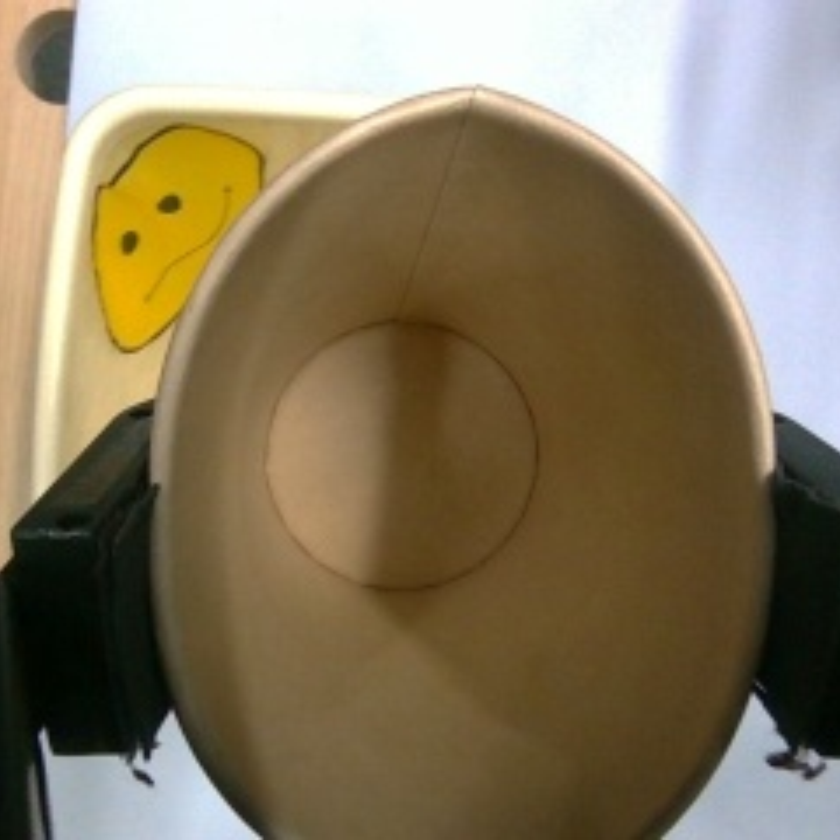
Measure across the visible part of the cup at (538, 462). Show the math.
Physical size ≈ 6.4 cm
Edges: (152, 462), (771, 462)
Size in the image = 771 - 152 = 619 px
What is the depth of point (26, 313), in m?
0.39
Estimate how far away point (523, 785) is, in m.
0.09
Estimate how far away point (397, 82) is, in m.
0.37
